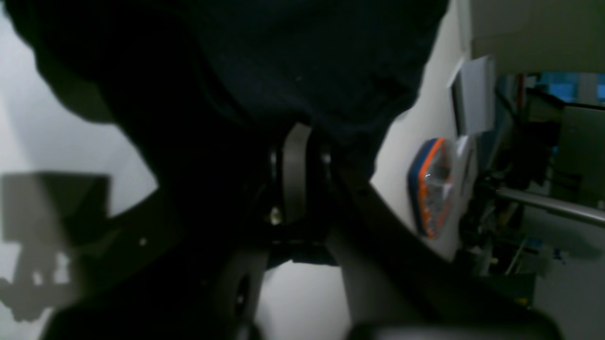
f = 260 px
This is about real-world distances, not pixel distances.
The estimated distance from the point at (92, 266) to the point at (552, 191) is 53.0 inches.
Of the point at (500, 102) and the point at (552, 191), the one nearer the lens is the point at (500, 102).
From the viewpoint of this photo, the point at (33, 158) is 4.8 inches away.
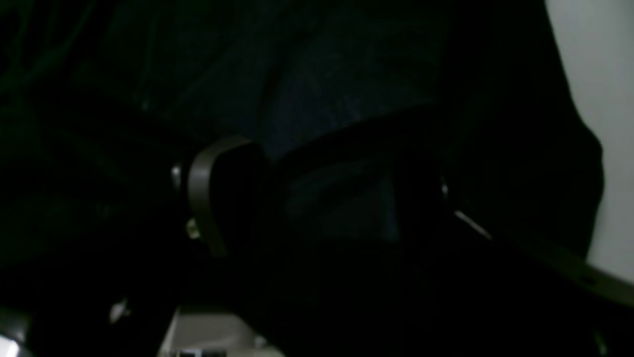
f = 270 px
The estimated distance from the point at (598, 79) to the point at (203, 195) is 7.4 inches.
Of the point at (203, 195) and the point at (598, 79), the one nearer the lens is the point at (203, 195).
From the viewpoint of this photo, the point at (624, 40) is 5.3 inches away.
